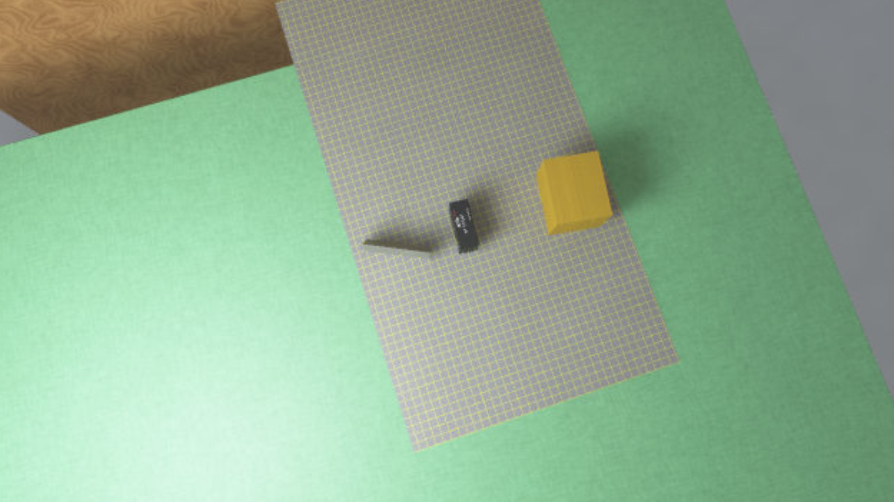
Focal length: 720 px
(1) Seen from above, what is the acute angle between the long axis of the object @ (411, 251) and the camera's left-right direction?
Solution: 7 deg.
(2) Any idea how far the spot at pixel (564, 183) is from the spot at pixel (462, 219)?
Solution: 13.8 cm.
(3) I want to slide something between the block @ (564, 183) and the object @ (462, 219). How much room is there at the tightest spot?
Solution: 9.9 cm.
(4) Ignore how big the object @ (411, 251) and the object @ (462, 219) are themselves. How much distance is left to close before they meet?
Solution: 3.4 cm.
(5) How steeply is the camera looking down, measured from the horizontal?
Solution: 80 deg.
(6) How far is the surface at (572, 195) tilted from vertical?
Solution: 90 deg.
